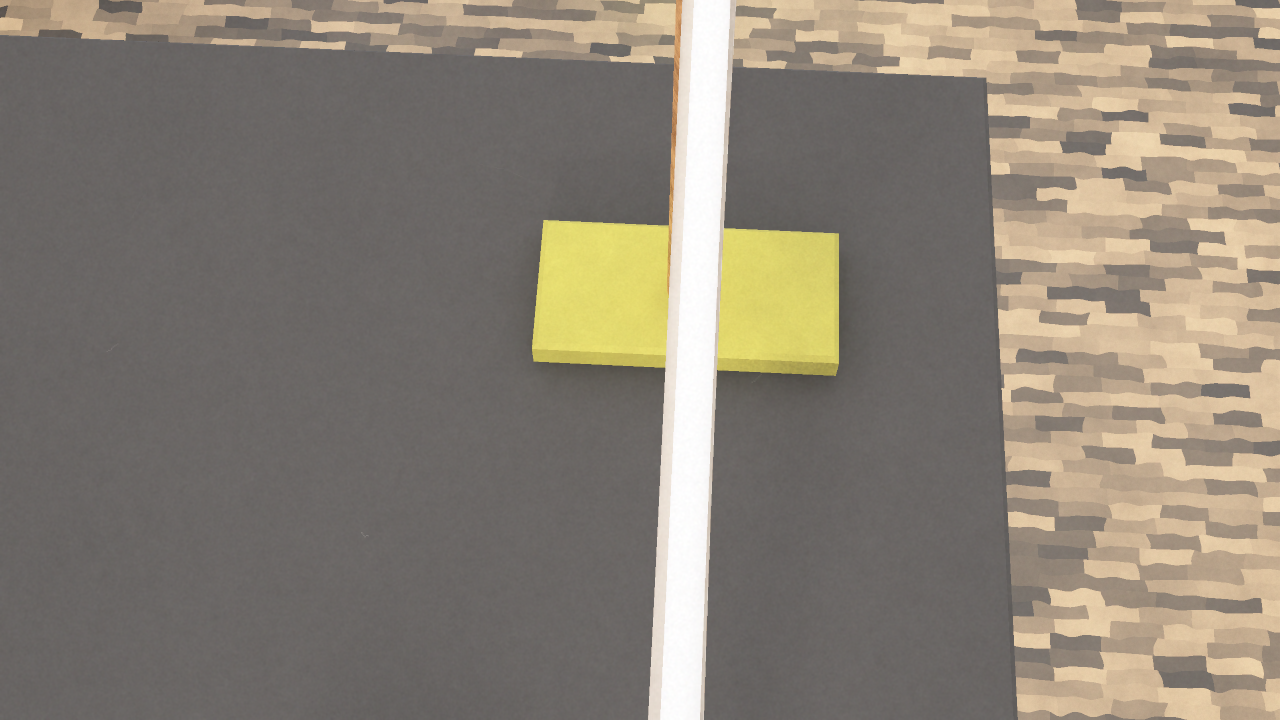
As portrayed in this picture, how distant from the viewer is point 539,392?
1.958 ft

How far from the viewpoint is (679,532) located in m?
0.264

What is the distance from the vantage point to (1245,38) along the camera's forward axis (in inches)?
63.02

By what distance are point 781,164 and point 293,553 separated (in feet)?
0.805

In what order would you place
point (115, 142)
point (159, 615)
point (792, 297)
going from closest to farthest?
point (159, 615), point (792, 297), point (115, 142)

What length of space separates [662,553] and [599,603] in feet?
0.782

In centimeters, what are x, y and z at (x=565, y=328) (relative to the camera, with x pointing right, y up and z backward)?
(-2.8, 1.2, -59.2)

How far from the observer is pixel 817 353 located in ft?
1.927

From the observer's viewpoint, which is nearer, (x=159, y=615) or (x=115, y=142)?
(x=159, y=615)

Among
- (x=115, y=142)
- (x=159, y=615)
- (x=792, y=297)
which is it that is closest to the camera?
(x=159, y=615)

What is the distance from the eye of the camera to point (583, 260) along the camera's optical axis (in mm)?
604

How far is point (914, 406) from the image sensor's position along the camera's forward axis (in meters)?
0.594

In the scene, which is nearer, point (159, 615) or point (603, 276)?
point (159, 615)

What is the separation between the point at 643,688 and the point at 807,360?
135mm

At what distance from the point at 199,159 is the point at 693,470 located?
1.410 ft

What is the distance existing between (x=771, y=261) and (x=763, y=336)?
0.032 m

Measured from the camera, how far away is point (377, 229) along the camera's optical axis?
0.627m

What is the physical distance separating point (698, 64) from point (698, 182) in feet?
0.068

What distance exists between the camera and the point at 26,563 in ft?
1.865

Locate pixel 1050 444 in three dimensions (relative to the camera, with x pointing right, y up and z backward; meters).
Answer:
(0.366, -0.075, -1.412)

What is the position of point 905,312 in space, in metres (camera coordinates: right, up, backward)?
(0.103, 0.018, -0.611)

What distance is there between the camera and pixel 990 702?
1.794 feet
